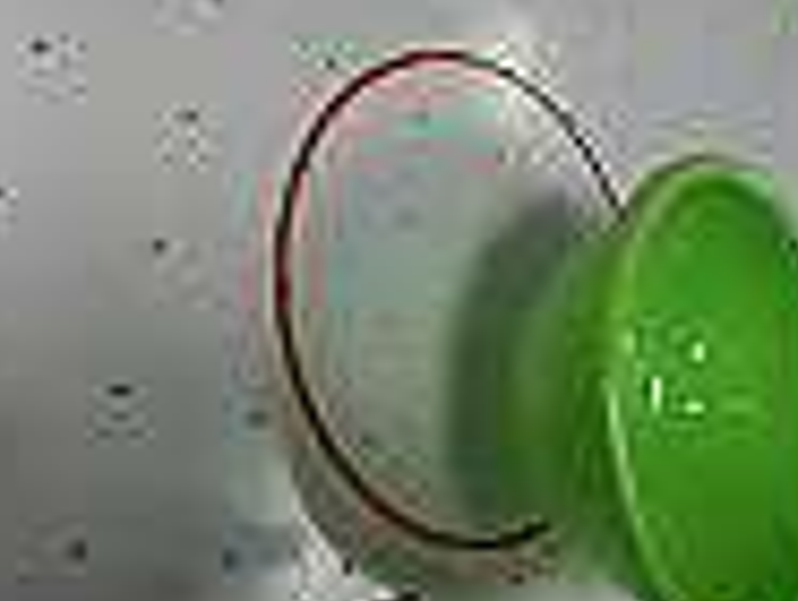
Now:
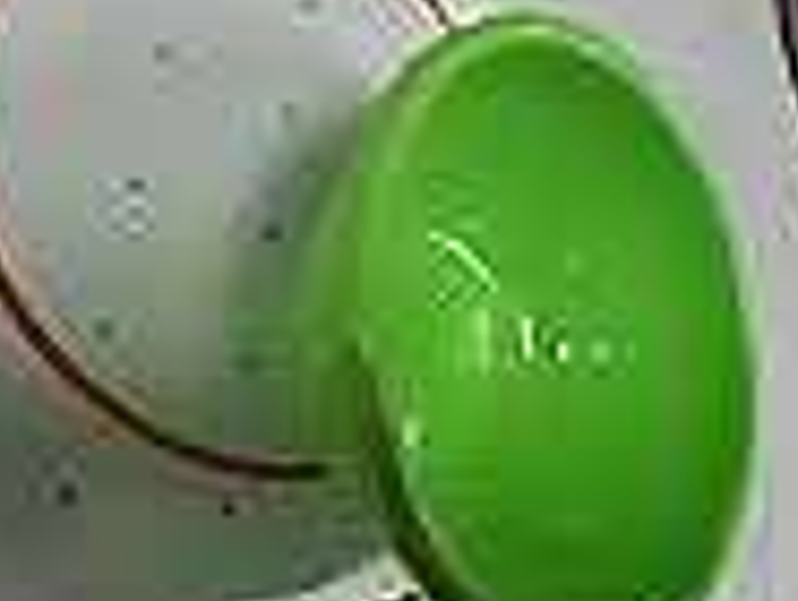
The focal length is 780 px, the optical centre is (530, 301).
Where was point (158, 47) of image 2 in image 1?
[402, 214]
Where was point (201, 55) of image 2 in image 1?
[430, 215]
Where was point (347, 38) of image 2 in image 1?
[523, 184]
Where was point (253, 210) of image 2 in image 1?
[460, 335]
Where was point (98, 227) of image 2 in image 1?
[365, 360]
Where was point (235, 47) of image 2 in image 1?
[450, 203]
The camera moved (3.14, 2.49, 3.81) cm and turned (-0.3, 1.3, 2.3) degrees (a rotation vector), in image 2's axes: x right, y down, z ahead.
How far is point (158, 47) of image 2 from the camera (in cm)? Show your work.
Match in image 1: (402, 214)
Lens distortion: small
Corrected for the turn = (402, 214) rotated by (0.3, -1.3, -2.3) degrees = (380, 215)
Shift in x = 380 - 158 = 222 px
Pixels from centre = 380 - 530 = -150 px
Depth = (focal length * move right - pixels from centre * move ahead) / shift = (780 * 3.14 - (-150) * 3.81) / 222 = (2449.2 - (-571.5)) / 222 = 3020.7 / 222 = 13.6 cm
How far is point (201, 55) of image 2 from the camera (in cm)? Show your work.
Match in image 1: (430, 215)
Lens distortion: small
Corrected for the turn = (430, 215) rotated by (0.3, -1.3, -2.3) degrees = (408, 215)
Shift in x = 408 - 201 = 207 px
Pixels from centre = 408 - 530 = -122 px
Depth = (focal length * move right - pixels from centre * move ahead) / shift = (780 * 3.14 - (-122) * 3.81) / 207 = (2449.2 - (-464.82)) / 207 = 2914.02 / 207 = 14.1 cm
